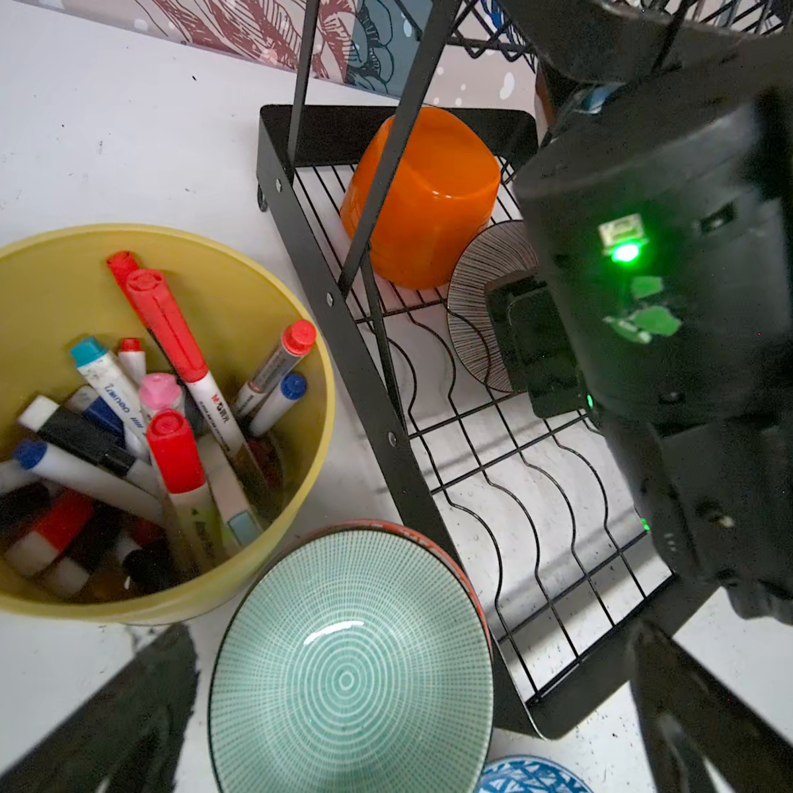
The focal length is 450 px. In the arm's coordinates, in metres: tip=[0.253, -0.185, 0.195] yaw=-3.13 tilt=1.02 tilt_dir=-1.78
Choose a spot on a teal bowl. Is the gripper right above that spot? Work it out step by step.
Teal bowl: pixel (352, 670)
Where the gripper would land: (302, 653)
Offset right in the image ≈ 0.025 m
Offset up in the image ≈ -0.007 m
Image right, in the arm's axes = (cos(yaw), sin(yaw)) = (cos(-3.13), sin(-3.13)) = (-1.000, -0.012)
Image up, in the arm's axes = (-sin(yaw), cos(yaw)) = (0.012, -1.000)
Move = offset right · image right + offset up · image up = 0.025 · (-1.000, -0.012) + (-0.007) · (0.012, -1.000) = (-0.025, 0.007) m
New position = tip + move = (0.253, -0.185) + (-0.025, 0.007) = (0.228, -0.178) m
Distance to move = √((-0.025)² + 0.007²) = 0.026 m
Lined up (within 0.02 m)? 0.026 ≥ 0.02, so no
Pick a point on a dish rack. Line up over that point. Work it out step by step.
Dish rack: pixel (506, 483)
Where the gripper would land: (302, 653)
Offset right in the image ≈ 0.142 m
Offset up in the image ≈ 0.101 m
Image right, in the arm's axes = (cos(yaw), sin(yaw)) = (cos(-3.13), sin(-3.13)) = (-1.000, -0.012)
Image up, in the arm's axes = (-sin(yaw), cos(yaw)) = (0.012, -1.000)
Move = offset right · image right + offset up · image up = 0.142 · (-1.000, -0.012) + 0.101 · (0.012, -1.000) = (-0.141, -0.103) m
New position = tip + move = (0.253, -0.185) + (-0.141, -0.103) = (0.112, -0.288) m
Distance to move = √((-0.141)² + (-0.103)²) = 0.175 m
Lined up to begin with (within 0.02 m)? 0.175 ≥ 0.02, so no
